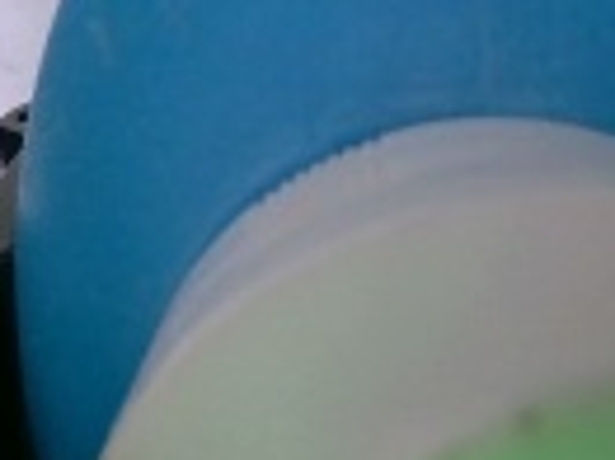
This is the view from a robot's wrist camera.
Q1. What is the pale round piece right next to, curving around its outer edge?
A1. A smooth blue object

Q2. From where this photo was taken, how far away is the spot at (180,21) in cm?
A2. 9.2cm.

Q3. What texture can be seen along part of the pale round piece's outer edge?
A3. Small ridges

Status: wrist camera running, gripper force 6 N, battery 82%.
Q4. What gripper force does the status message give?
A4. 6 N

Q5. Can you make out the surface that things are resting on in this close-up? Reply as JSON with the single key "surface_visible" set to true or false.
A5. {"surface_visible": false}

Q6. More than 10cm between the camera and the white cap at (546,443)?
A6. No.

